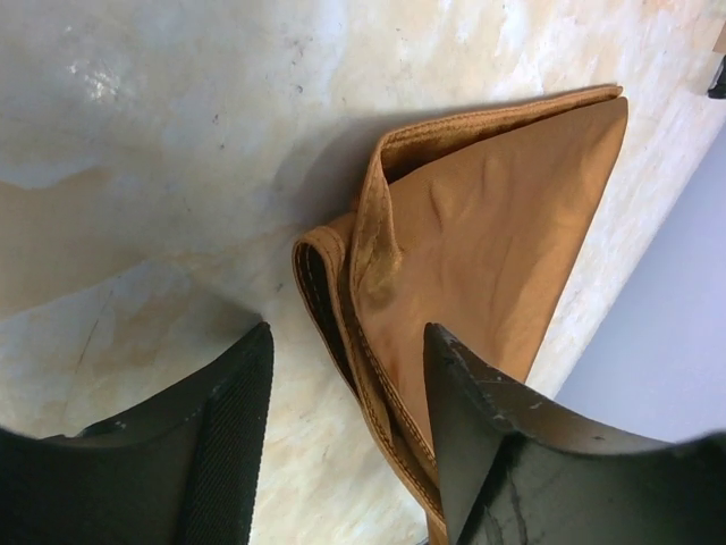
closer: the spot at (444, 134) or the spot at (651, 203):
The spot at (444, 134).
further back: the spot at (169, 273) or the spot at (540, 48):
The spot at (540, 48).
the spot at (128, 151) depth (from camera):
92mm.
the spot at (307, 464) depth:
221mm.
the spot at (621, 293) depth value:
771mm.
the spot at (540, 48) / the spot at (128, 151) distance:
166mm.
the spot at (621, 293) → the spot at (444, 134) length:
715mm.
